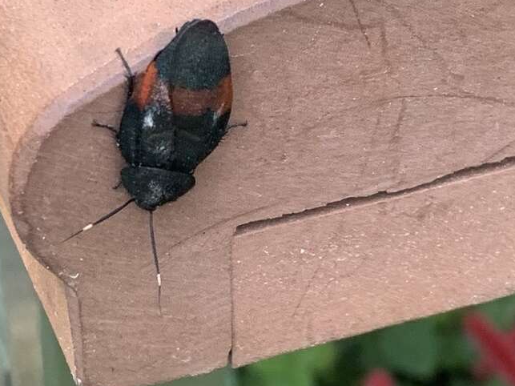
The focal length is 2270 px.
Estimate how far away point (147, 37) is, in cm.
19.1
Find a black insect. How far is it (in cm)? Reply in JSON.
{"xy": [173, 122], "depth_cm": 18.9}
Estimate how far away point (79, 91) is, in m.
0.19
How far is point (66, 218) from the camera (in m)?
0.20
